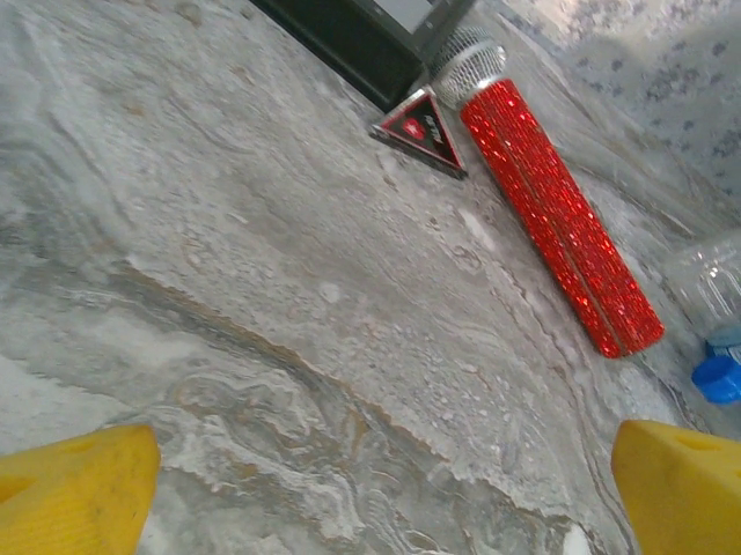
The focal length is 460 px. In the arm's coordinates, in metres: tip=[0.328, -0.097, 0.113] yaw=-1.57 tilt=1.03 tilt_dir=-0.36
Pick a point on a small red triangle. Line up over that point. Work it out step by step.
Small red triangle: pixel (419, 130)
Where the gripper would land: (250, 476)
Offset right in the image ≈ 0.074 m
Offset up in the image ≈ 0.198 m
Image right, in the arm's axes = (cos(yaw), sin(yaw)) = (cos(-1.57), sin(-1.57)) = (0.001, -1.000)
Image up, in the arm's axes = (-sin(yaw), cos(yaw)) = (1.000, 0.001)
Move = offset right · image right + offset up · image up = 0.074 · (0.001, -1.000) + 0.198 · (1.000, 0.001) = (0.198, -0.074) m
Goal = tip + move = (0.328, -0.097) + (0.198, -0.074) = (0.526, -0.171) m
Length of the move = √(0.198² + (-0.074)²) = 0.211 m
Lined up to begin with (within 0.02 m)? 0.211 ≥ 0.02, so no
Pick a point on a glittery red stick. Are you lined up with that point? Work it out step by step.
Glittery red stick: pixel (557, 220)
Where the gripper would land: (250, 476)
Offset right in the image ≈ 0.157 m
Offset up in the image ≈ 0.146 m
Image right, in the arm's axes = (cos(yaw), sin(yaw)) = (cos(-1.57), sin(-1.57)) = (0.001, -1.000)
Image up, in the arm's axes = (-sin(yaw), cos(yaw)) = (1.000, 0.001)
Move = offset right · image right + offset up · image up = 0.157 · (0.001, -1.000) + 0.146 · (1.000, 0.001) = (0.146, -0.157) m
Goal = tip + move = (0.328, -0.097) + (0.146, -0.157) = (0.474, -0.254) m
Length of the move = √(0.146² + (-0.157)²) = 0.214 m
Lined up (within 0.02 m)? 0.214 ≥ 0.02, so no
